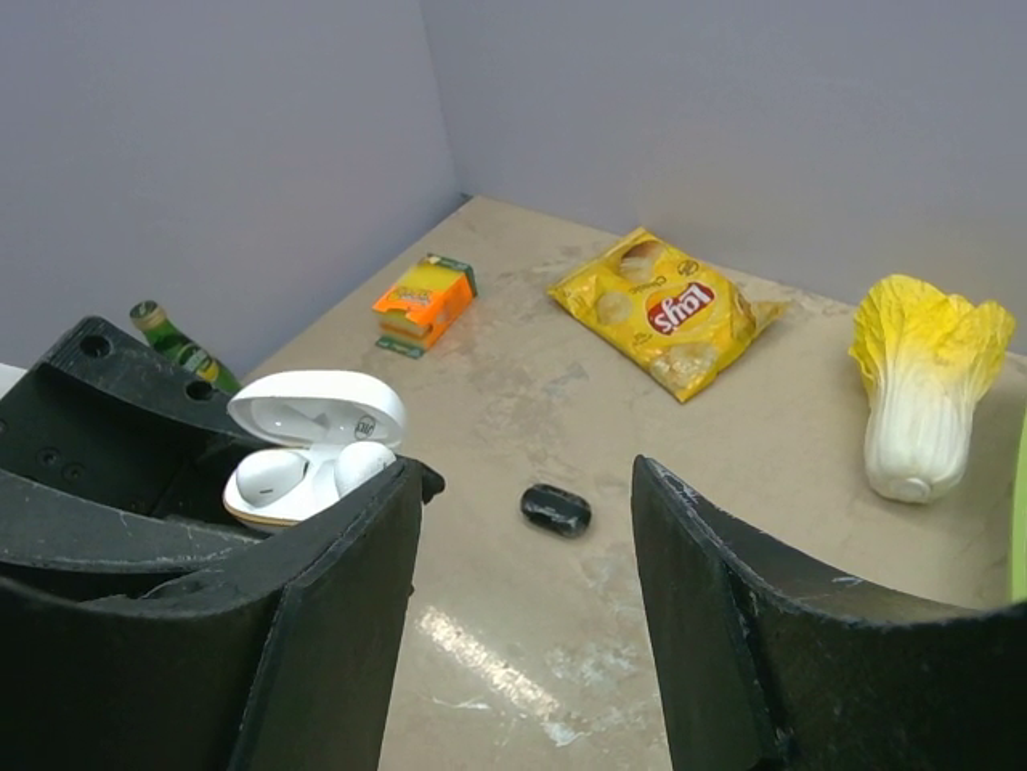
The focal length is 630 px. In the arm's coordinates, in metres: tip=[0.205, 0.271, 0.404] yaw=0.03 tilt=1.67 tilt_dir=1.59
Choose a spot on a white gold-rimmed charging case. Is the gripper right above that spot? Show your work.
White gold-rimmed charging case: at (312, 413)
Where the gripper would land: below the image
Error right in the image ≈ -0.055 m
Error up in the image ≈ 0.022 m
Image right, in the arm's axes = (cos(yaw), sin(yaw)) = (cos(0.03), sin(0.03)) = (1.000, 0.030)
Image up, in the arm's axes = (-sin(yaw), cos(yaw)) = (-0.030, 1.000)
Move = error right × image right + error up × image up = -0.055 × (1.000, 0.030) + 0.022 × (-0.030, 1.000) = (-0.056, 0.020) m
New position = tip + move = (0.205, 0.271) + (-0.056, 0.020) = (0.149, 0.291) m
Length of the move = √((-0.056)² + 0.020²) = 0.059 m
Lined up (within 0.02 m)? 0.059 ≥ 0.02, so no
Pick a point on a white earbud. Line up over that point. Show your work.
White earbud: at (268, 473)
Where the gripper would land: below the image
Error right in the image ≈ -0.066 m
Error up in the image ≈ 0.008 m
Image right, in the arm's axes = (cos(yaw), sin(yaw)) = (cos(0.03), sin(0.03)) = (1.000, 0.030)
Image up, in the arm's axes = (-sin(yaw), cos(yaw)) = (-0.030, 1.000)
Move = error right × image right + error up × image up = -0.066 × (1.000, 0.030) + 0.008 × (-0.030, 1.000) = (-0.066, 0.006) m
New position = tip + move = (0.205, 0.271) + (-0.066, 0.006) = (0.139, 0.277) m
Length of the move = √((-0.066)² + 0.006²) = 0.066 m
Lined up before the move (within 0.02 m)? 0.066 ≥ 0.02, so no
